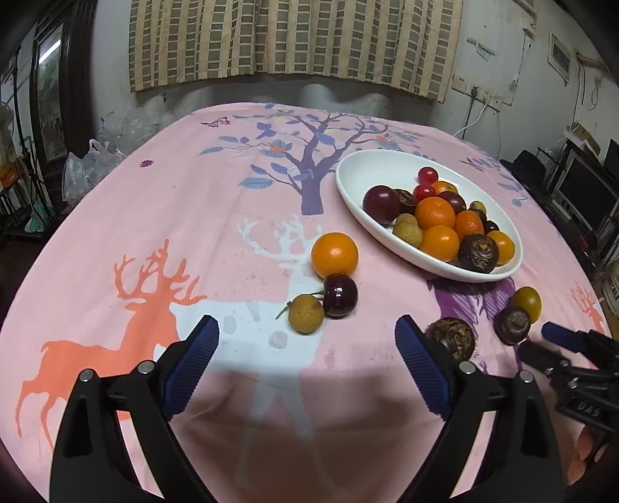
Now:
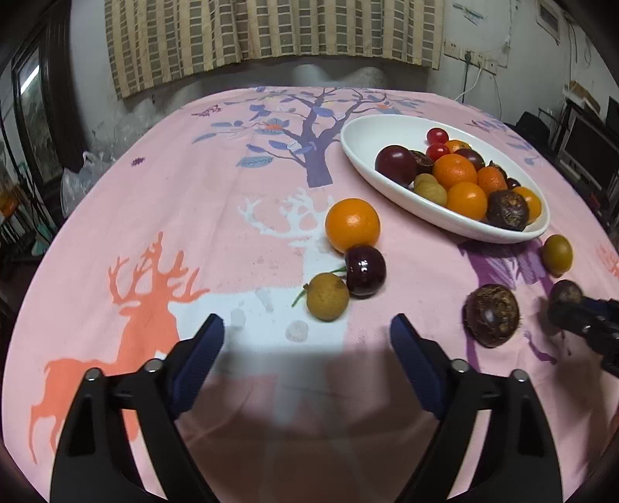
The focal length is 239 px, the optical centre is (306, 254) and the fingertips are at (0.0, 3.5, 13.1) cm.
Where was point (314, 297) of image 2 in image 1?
[295, 313]
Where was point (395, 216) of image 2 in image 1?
[374, 250]
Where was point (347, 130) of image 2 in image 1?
[343, 165]
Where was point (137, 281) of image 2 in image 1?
[143, 281]
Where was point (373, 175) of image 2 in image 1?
[358, 213]
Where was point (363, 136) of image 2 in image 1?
[357, 171]
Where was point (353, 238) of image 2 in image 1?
[333, 268]
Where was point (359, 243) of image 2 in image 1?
[337, 272]
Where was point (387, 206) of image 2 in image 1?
[368, 241]
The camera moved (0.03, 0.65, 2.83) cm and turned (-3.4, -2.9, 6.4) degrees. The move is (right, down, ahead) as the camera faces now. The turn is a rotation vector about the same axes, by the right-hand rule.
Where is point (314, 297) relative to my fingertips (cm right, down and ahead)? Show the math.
Same point in image 1: (295, 313)
Lens distortion: small
Corrected for the turn = (295, 313) rotated by (3.4, 2.9, -6.4) degrees = (313, 298)
Shift in x = 313 - 314 = -1 px, too small to triangulate
Depth by eye: about 12.3 cm
Right of the camera = (x - centre x) * depth / focal length = (314 - 306) * 12.3 / 239 = 0.4 cm
Down from the camera = (y - centre y) * depth / focal length = (297 - 254) * 12.3 / 239 = 2.2 cm
Offset = (right, down, depth) - fingertips = (0.4, 2.2, 12.3) - (0.0, 3.5, 13.1) = (0.4, -1.3, -0.8) cm
If I closed now, would that point be between the fingertips? maybe
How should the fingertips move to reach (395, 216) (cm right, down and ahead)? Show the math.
Same point in image 1: (374, 250)
Lens distortion: too large to triangulate
Depth by eye: about 18.3 cm
Right of the camera: about 7.3 cm
Down from the camera: about -3.1 cm
Offset = (right, down, depth) - fingertips = (7.3, -3.1, 18.3) - (0.0, 3.5, 13.1) = (7.3, -6.6, 5.2) cm
If I closed now, would that point be between the fingertips? no
